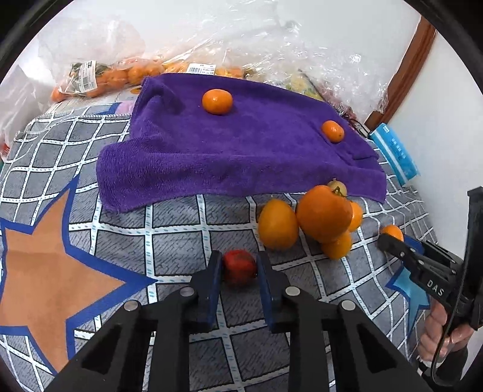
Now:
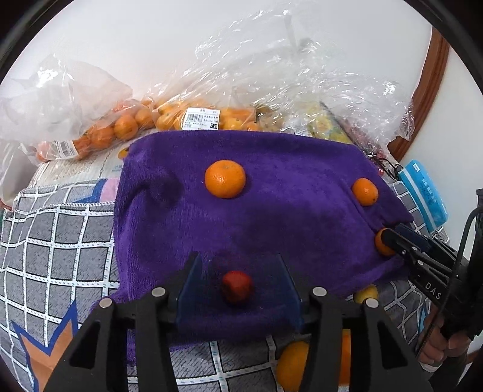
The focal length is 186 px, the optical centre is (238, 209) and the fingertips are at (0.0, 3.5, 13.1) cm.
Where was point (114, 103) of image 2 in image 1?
[129, 56]
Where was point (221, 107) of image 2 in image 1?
[216, 63]
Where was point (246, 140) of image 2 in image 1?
[234, 85]
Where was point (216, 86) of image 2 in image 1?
[213, 50]
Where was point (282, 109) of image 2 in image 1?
[265, 70]
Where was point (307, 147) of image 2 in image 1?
[284, 97]
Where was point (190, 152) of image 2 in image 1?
[191, 85]
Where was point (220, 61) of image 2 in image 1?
[218, 32]
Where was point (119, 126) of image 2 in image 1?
[132, 72]
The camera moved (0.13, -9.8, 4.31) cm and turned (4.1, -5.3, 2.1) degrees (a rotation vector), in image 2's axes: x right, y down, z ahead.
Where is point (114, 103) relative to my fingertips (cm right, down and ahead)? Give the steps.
Same point in image 1: (129, 56)
Lens distortion: too large to triangulate
Depth ≈ 17.1 cm
Right of the camera ≈ -16.1 cm
Down from the camera ≈ -13.8 cm
From the fingertips = (right, down, depth) - fingertips = (-16.1, -13.8, 17.1) - (0.0, 3.5, 13.1) = (-16.1, -17.3, 4.0) cm
If I closed now, would that point be between the fingertips? no
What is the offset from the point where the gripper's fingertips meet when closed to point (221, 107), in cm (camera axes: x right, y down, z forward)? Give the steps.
Same point in image 1: (216, 63)
Lens distortion: too large to triangulate
Depth ≈ 25.1 cm
Right of the camera ≈ -2.6 cm
Down from the camera ≈ -15.6 cm
From the fingertips = (right, down, depth) - fingertips = (-2.6, -15.6, 25.1) - (0.0, 3.5, 13.1) = (-2.6, -19.1, 12.0) cm
If I closed now, would that point be between the fingertips? no
